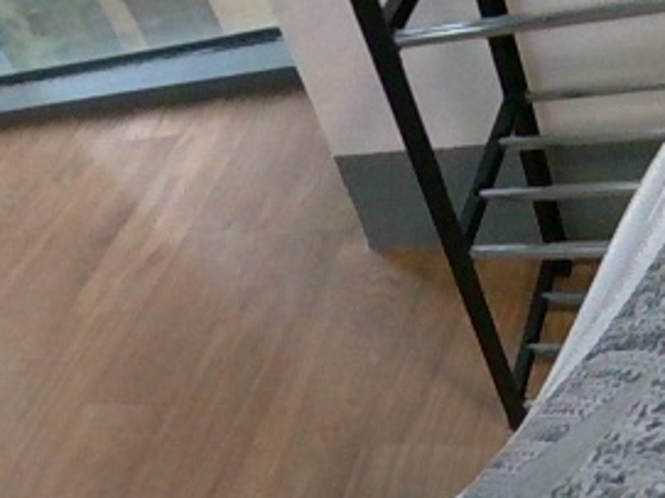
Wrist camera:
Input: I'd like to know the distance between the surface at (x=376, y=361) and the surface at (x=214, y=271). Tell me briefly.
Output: roughly 299 millimetres
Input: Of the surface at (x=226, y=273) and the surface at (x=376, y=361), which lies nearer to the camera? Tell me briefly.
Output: I'd say the surface at (x=376, y=361).
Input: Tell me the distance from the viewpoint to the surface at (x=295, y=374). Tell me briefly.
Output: Maybe 933 millimetres.
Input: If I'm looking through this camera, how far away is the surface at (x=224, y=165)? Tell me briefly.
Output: The camera is 1318 millimetres from the surface at (x=224, y=165).
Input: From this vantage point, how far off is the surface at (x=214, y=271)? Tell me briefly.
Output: Looks like 1128 millimetres.
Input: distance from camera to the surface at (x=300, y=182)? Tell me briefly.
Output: Close to 1213 millimetres.
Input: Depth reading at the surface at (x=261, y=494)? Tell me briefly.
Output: Approximately 824 millimetres.
